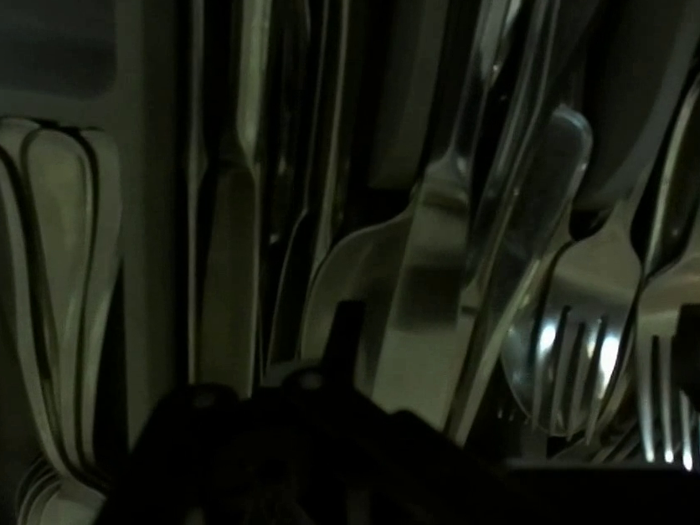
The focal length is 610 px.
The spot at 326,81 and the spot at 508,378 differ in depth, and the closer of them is the spot at 326,81.
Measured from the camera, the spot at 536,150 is 0.170 m away.
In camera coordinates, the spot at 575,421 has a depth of 0.198 m.
